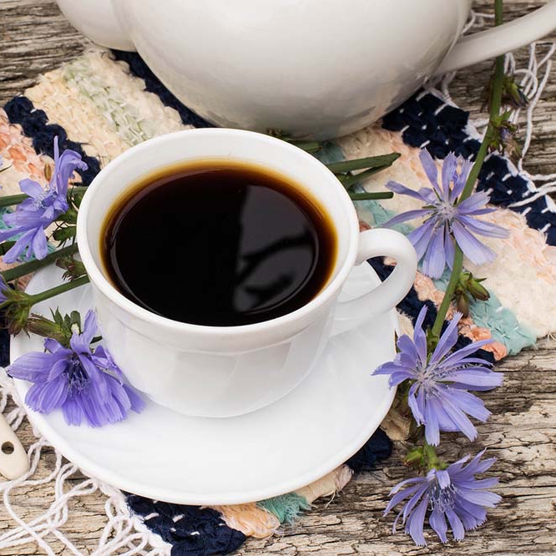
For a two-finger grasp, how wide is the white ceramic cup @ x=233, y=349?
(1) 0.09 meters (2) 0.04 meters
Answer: 1
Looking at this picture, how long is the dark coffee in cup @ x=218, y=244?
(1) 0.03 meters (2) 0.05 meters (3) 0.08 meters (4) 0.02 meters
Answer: 3
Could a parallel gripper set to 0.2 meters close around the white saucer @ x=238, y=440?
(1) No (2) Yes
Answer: 2
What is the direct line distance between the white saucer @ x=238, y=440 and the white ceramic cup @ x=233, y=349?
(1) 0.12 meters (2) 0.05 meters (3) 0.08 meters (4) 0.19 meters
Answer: 2
